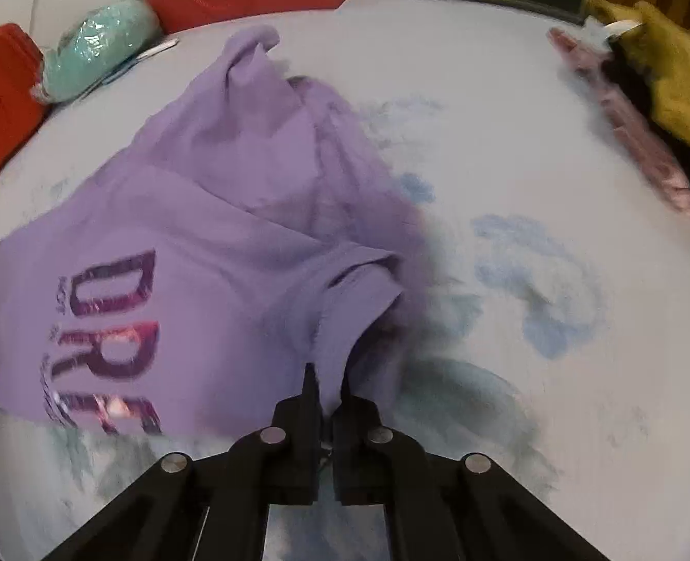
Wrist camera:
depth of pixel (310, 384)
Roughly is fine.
10 cm, roughly.
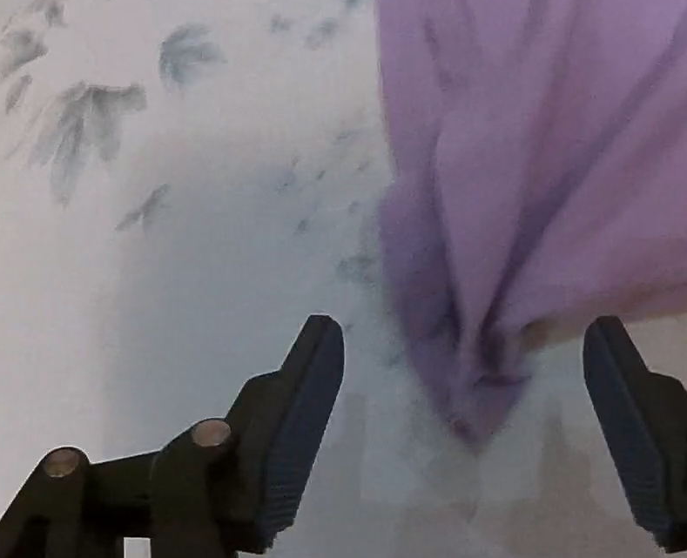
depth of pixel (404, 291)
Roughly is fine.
19 cm, roughly.
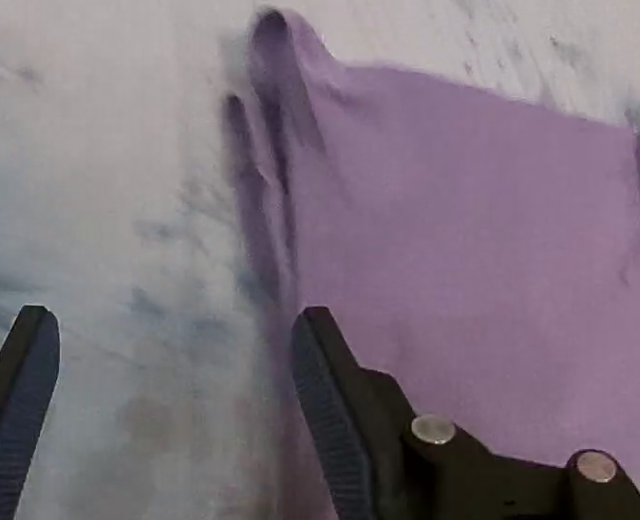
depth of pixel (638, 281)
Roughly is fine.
26 cm, roughly.
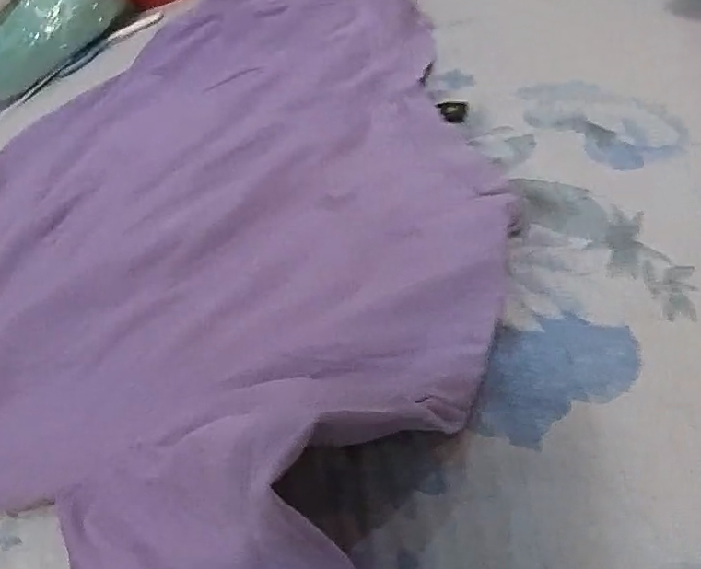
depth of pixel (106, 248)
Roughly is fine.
30 cm, roughly.
